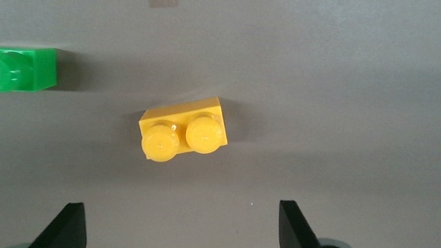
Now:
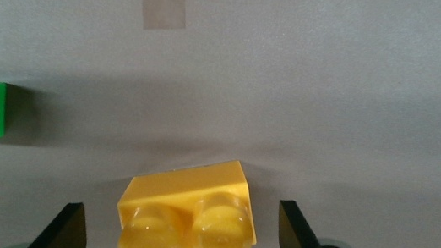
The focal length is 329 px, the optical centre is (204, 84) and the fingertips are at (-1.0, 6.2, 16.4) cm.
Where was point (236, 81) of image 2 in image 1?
[214, 42]
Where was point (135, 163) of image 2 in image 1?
[147, 100]
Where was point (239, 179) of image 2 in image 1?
[216, 105]
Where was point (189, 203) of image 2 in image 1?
[184, 118]
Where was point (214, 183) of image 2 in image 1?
[200, 108]
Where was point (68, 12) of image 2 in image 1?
out of view
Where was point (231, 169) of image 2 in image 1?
[211, 101]
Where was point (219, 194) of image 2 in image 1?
[203, 113]
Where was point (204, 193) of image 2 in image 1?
[193, 113]
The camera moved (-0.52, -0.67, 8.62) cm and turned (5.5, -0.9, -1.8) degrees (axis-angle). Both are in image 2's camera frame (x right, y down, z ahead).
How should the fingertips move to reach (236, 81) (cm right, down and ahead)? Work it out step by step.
Match in image 1: (214, 42)
Lens distortion: small
Corrected for the turn = (214, 42) rotated by (-5.5, 0.9, 1.8) degrees = (220, 74)
Parallax in x = 220 - 236 = -16 px
Pixels from centre = 220 - 204 = 16 px
Depth = (focal length * move right - pixels from centre * move ahead) / parallax = (329 * (-0.52) - 16 * 8.62) / (-16) = (-171.08 - 137.92) / (-16) = -309 / (-16) = 19.3 cm
Right of the camera = (x - centre x) * depth / focal length = (236 - 204) * 19.3 / 329 = 1.9 cm
Down from the camera = (y - centre y) * depth / focal length = (81 - 84) * 19.3 / 329 = -0.2 cm
Offset = (right, down, depth) - fingertips = (1.9, -0.2, 19.3) - (-1.0, 6.2, 16.4) = (2.9, -6.4, 2.9) cm
Between the fingers? no
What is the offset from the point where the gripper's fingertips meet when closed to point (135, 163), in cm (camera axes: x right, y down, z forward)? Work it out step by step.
Match in image 1: (147, 100)
Lens distortion: small
Corrected for the turn = (147, 100) rotated by (-5.5, 0.9, 1.8) degrees = (151, 130)
Parallax in y = 130 - 163 = -33 px
Pixels from centre = 130 - 84 = 46 px
Depth = (focal length * move down - pixels from centre * move ahead) / parallax = (329 * (-0.67) - 46 * 8.62) / (-33) = (-220.43 - 396.52) / (-33) = -616.95 / (-33) = 18.7 cm
Right of the camera = (x - centre x) * depth / focal length = (135 - 204) * 18.7 / 329 = -3.9 cm
Down from the camera = (y - centre y) * depth / focal length = (163 - 84) * 18.7 / 329 = 4.5 cm
Offset = (right, down, depth) - fingertips = (-3.9, 4.5, 18.7) - (-1.0, 6.2, 16.4) = (-2.9, -1.7, 2.3) cm
Between the fingers? no
